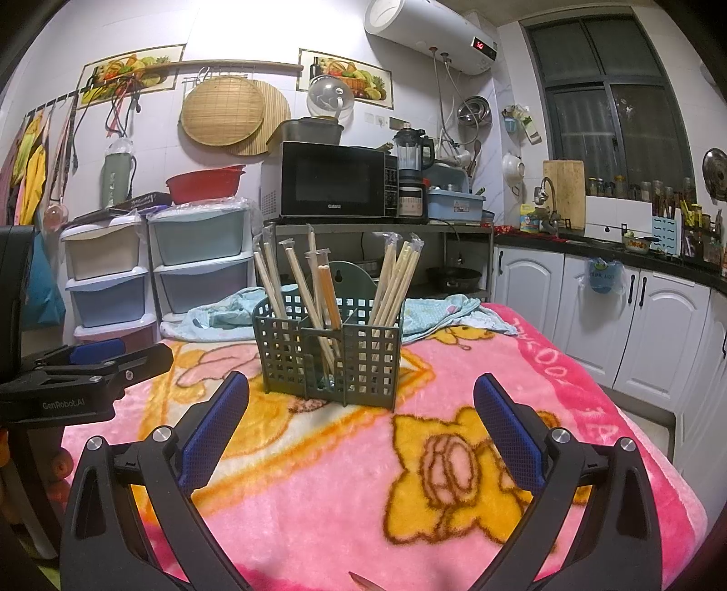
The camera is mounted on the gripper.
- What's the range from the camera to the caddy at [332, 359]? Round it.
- about 32 cm
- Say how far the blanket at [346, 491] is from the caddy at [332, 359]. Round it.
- about 15 cm
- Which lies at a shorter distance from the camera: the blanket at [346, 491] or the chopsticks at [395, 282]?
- the blanket
